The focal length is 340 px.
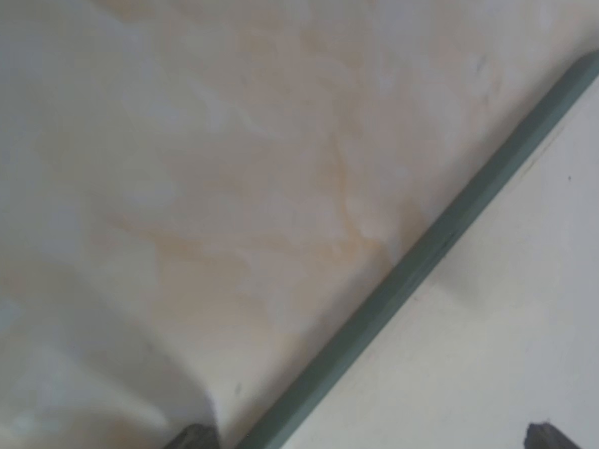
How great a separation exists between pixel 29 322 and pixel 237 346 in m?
0.045

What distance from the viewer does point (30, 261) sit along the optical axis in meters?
0.080

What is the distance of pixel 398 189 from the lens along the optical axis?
0.339 ft

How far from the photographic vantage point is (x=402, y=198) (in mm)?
104

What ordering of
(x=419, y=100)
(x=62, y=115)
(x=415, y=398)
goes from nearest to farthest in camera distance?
(x=62, y=115)
(x=419, y=100)
(x=415, y=398)

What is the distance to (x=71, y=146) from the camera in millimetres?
79

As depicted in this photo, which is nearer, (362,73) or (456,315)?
(362,73)

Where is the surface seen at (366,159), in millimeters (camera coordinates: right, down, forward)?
(21, -18, 99)

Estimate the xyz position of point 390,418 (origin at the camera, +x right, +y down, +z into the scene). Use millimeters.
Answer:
(34, 67, 119)

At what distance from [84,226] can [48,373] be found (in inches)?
1.28

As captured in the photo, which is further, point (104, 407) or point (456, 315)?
point (456, 315)

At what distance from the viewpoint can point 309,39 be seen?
0.088 m

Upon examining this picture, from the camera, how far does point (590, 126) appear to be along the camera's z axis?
0.123 meters

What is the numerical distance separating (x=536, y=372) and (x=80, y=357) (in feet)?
0.559

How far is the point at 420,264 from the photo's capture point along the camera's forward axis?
110mm

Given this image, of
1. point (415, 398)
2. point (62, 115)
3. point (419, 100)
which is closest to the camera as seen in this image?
point (62, 115)

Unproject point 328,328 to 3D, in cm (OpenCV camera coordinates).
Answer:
(1.0, 3.0, 10.5)

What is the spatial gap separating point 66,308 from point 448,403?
0.128 metres

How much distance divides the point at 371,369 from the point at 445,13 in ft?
0.360

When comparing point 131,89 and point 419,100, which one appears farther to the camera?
point 419,100

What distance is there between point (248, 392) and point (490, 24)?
13.2 centimetres

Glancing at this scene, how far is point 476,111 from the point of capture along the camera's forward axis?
10.7 centimetres

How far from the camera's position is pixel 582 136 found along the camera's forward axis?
0.122 m
